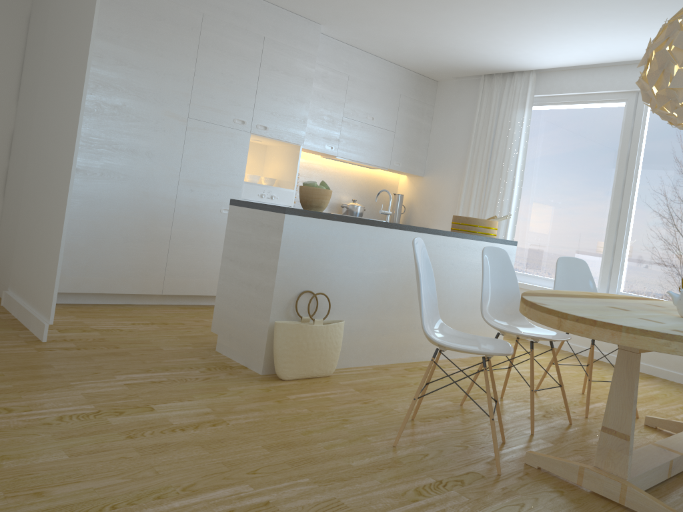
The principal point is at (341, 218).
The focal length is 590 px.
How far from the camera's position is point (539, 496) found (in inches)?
88.5

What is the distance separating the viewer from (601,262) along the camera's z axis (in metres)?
5.47

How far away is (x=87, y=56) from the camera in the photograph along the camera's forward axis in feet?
10.9

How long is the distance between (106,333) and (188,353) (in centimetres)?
60

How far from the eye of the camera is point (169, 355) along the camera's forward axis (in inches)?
134

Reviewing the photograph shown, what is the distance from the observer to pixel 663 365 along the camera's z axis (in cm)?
492

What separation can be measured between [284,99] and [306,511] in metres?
4.07

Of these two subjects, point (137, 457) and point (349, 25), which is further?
point (349, 25)

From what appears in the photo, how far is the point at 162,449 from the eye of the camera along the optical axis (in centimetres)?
217

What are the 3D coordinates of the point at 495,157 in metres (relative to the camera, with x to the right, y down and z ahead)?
(1.63, -0.65, 6.25)

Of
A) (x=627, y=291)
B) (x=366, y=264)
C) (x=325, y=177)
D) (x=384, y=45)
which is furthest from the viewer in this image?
(x=325, y=177)

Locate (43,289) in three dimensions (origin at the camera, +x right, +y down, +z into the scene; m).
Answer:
(-1.76, 0.41, 3.47)

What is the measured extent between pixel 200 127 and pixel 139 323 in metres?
1.69

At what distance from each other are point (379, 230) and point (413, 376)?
96cm

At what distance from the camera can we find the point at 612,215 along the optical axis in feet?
17.8

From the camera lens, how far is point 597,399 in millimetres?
3868

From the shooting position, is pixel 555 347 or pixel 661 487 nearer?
pixel 661 487

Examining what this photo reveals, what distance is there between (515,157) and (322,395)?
3917 millimetres

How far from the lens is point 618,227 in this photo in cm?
542

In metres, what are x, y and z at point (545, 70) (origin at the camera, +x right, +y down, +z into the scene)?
(2.08, -1.51, 6.01)

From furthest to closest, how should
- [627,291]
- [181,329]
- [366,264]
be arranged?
[627,291] → [181,329] → [366,264]

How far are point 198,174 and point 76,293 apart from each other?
131 centimetres

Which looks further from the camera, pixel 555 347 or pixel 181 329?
pixel 555 347
